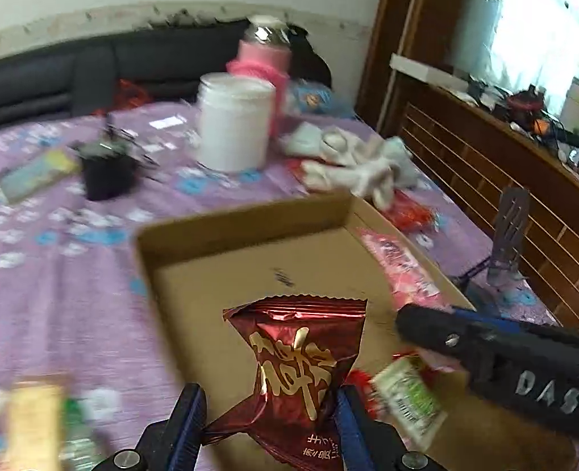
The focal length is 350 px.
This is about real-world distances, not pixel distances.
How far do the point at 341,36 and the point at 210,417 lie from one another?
1.842 metres

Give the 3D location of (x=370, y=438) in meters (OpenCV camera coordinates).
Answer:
(0.023, 0.053, 0.080)

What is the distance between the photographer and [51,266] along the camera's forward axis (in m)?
0.239

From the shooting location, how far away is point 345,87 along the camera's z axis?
1769mm

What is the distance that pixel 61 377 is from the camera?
17.1 centimetres

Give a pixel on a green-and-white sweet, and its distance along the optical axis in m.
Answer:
(408,401), 0.181 m

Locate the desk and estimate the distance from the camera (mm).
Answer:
[7,307], 200 mm

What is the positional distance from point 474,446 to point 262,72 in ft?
1.527

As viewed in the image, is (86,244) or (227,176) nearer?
(86,244)

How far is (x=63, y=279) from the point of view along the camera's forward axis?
232 millimetres

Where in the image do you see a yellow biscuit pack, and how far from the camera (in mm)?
(33,424), 135 mm

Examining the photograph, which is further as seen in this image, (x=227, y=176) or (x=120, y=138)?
(x=227, y=176)

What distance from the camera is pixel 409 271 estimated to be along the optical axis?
0.175 metres

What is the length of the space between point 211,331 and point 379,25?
1.601 m

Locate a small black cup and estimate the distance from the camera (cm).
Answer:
(107,173), 31.8 cm

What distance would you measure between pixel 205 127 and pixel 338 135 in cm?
16.8

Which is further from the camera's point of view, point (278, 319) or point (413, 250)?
point (413, 250)

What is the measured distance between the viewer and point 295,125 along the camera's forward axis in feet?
1.775

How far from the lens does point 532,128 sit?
0.807 meters

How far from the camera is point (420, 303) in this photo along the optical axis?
164 mm

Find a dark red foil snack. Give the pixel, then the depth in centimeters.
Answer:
[297,364], 10.8 centimeters

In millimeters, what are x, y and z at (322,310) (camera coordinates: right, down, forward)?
(11, 26, 117)
